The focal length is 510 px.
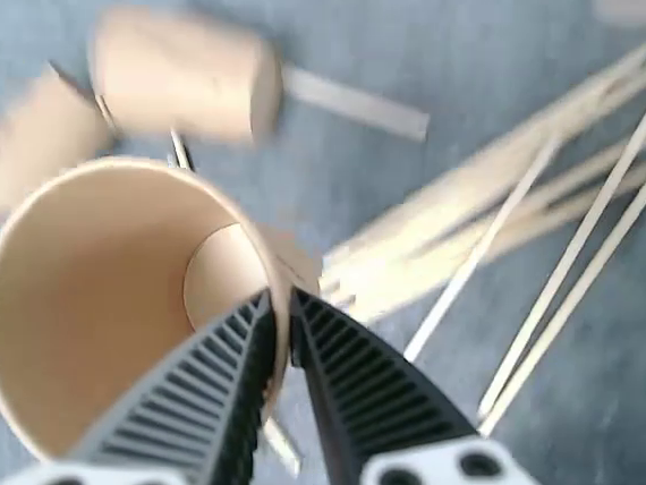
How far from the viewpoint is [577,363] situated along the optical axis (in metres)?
0.25

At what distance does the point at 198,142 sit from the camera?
0.33 m

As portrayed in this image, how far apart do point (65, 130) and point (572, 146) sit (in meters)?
0.28

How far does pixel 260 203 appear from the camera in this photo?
0.31 meters

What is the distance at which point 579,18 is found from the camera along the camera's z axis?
0.26 m

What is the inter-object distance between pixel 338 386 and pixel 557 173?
0.21 metres

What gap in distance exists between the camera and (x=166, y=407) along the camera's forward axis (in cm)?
8.9

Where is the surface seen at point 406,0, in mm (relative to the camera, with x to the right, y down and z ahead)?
(47, -135, 287)

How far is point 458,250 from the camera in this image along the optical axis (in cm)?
27.0

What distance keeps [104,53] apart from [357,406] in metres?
0.25

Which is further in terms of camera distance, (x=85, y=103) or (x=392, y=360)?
(x=85, y=103)

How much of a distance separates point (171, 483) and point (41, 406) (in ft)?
0.30

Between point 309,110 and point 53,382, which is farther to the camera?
point 309,110

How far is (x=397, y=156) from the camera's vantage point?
0.943 ft

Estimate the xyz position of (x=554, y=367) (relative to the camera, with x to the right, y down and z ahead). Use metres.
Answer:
(0.116, 0.063, 0.256)

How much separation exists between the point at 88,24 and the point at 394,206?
24.4 centimetres

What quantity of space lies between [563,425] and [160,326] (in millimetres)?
199

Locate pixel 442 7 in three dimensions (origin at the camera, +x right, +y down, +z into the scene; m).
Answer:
(0.065, -0.128, 0.280)

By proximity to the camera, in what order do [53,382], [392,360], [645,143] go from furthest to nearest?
[645,143] → [53,382] → [392,360]

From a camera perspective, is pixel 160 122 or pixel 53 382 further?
pixel 160 122

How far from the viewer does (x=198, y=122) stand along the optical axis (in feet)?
0.93

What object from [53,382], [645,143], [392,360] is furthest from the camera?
[645,143]

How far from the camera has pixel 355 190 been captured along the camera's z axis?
0.961 feet
